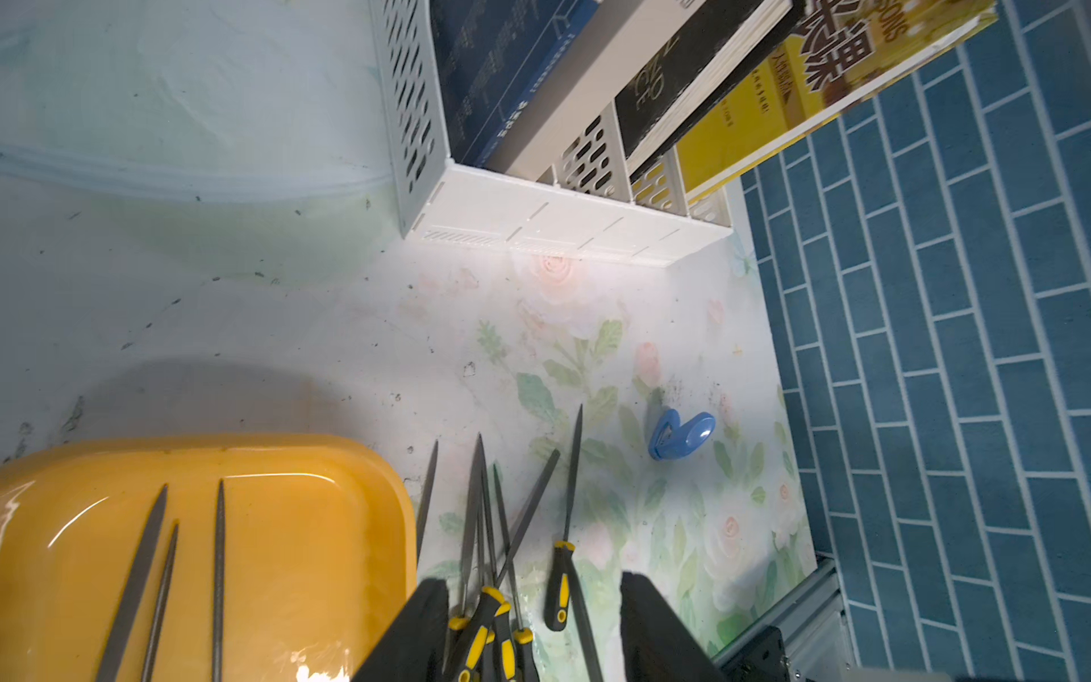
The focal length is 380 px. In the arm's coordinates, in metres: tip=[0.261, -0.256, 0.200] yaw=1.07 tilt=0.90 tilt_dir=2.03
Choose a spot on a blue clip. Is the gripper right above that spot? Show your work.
Blue clip: pixel (676, 439)
Spot straight below the gripper: (367, 511)
Offset right in the picture: about 0.296 m
Offset up in the picture: about 0.047 m
Picture right, in the arm's axes = (cos(yaw), sin(yaw)) = (cos(1.07), sin(1.07)) = (0.480, 0.877)
Picture up, in the arm's axes = (-sin(yaw), cos(yaw)) = (-0.877, 0.480)
Move = offset right * picture right + offset up * picture up = 0.296 * (0.480, 0.877) + 0.047 * (-0.877, 0.480) = (0.101, 0.282) m
Target = tip + move = (0.261, -0.256) + (0.101, 0.282) = (0.362, 0.026) m
Distance to move = sqrt(0.101^2 + 0.282^2) = 0.300 m
Lined up (within 0.02 m)? 0.300 >= 0.02, so no
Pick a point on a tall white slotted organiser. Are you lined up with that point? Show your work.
Tall white slotted organiser: pixel (577, 214)
Spot straight below the gripper: (367, 511)
Offset right in the picture: about 0.129 m
Offset up in the picture: about 0.208 m
Picture right, in the arm's axes = (cos(yaw), sin(yaw)) = (cos(1.07), sin(1.07)) = (0.480, 0.877)
Picture up, in the arm's axes = (-sin(yaw), cos(yaw)) = (-0.877, 0.480)
Move = offset right * picture right + offset up * picture up = 0.129 * (0.480, 0.877) + 0.208 * (-0.877, 0.480) = (-0.120, 0.213) m
Target = tip + move = (0.261, -0.256) + (-0.120, 0.213) = (0.141, -0.043) m
Distance to move = sqrt((-0.120)^2 + 0.213^2) = 0.244 m
Lined up (within 0.02 m)? 0.244 >= 0.02, so no
